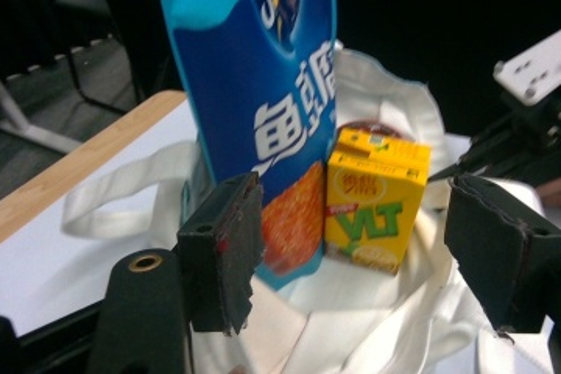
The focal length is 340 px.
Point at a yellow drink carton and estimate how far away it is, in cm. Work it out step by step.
Position in the image: (377, 167)
Edge pixels: (328, 189), (417, 211)
Size in pixels = √((417 − 328)² + (211 − 189)²) = 92 px
True size ≈ 6.2 cm
Depth = focal length × true size ÷ size in pixels = 340 × 6.2 ÷ 92 = 22.9 cm
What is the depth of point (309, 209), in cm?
23.1
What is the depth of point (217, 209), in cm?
8.0
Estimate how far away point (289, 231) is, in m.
0.22
